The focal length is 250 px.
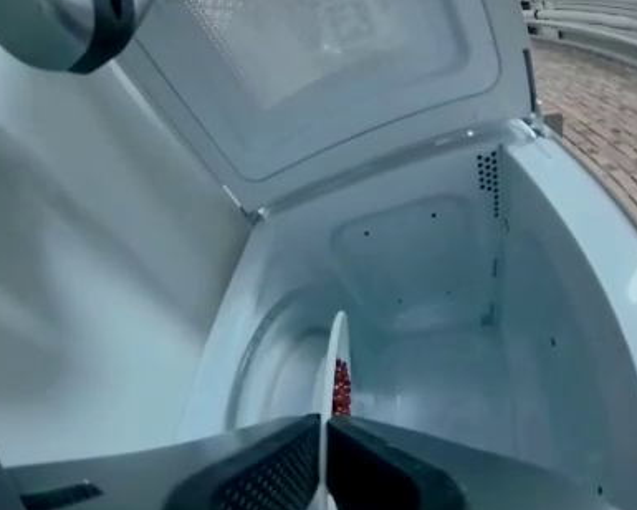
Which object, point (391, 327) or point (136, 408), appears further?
point (391, 327)

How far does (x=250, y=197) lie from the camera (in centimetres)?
21.6

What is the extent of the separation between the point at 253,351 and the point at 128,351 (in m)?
0.076

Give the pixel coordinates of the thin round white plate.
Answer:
[335, 340]

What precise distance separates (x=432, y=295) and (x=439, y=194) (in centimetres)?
15.1

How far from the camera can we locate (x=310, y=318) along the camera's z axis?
8.42 inches

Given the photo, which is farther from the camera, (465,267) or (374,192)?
(465,267)

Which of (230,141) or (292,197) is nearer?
(230,141)

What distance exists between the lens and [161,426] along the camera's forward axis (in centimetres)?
11.7

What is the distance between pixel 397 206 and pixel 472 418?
0.270m

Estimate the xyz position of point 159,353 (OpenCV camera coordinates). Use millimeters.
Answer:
(-101, 59, 134)

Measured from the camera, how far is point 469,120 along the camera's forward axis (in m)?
0.138

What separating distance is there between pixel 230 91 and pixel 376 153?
0.361 ft

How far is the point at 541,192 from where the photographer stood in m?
0.096

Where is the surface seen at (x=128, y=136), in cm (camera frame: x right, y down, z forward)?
(-13.3, -8.7, 14.9)

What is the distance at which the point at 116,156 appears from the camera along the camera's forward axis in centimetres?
14.0

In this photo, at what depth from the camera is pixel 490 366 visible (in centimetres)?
25.9

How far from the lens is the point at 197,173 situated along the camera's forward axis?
0.197 meters
